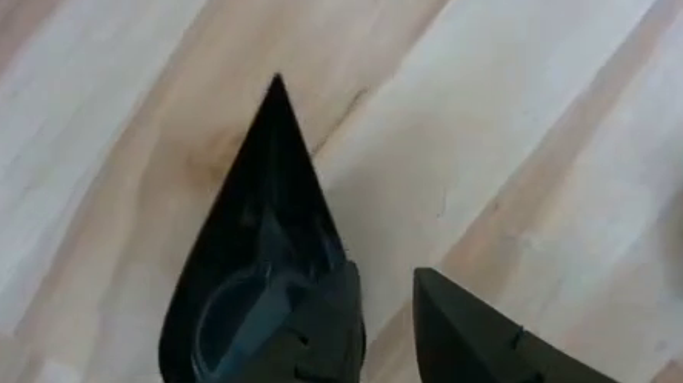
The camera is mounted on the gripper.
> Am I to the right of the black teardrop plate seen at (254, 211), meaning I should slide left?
Yes.
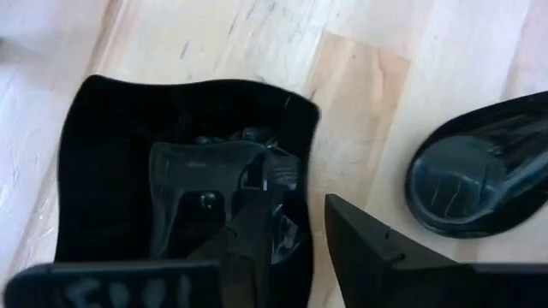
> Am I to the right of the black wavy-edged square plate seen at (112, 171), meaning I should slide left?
Yes.
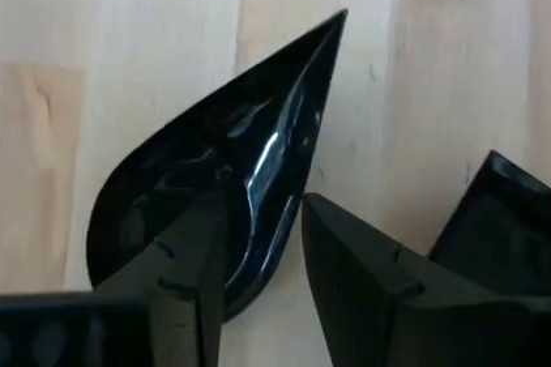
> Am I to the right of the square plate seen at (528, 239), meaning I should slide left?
No.
